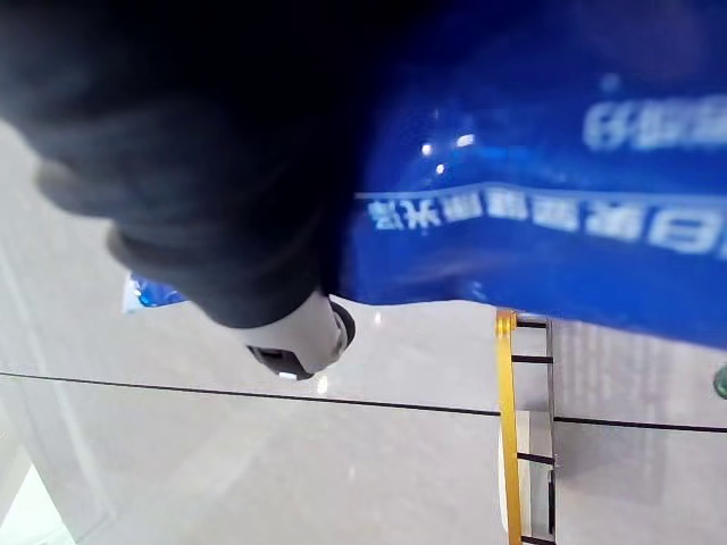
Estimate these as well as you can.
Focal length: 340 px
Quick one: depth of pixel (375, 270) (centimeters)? 7.6 centimeters
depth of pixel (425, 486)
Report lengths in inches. 18.7 inches
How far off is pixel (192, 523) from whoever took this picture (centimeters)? 61.0 centimeters
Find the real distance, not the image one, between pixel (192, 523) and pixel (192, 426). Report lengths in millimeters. 213 millimeters
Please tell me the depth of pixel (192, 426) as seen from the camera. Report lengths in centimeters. 54.8 centimeters
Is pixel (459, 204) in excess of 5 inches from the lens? No
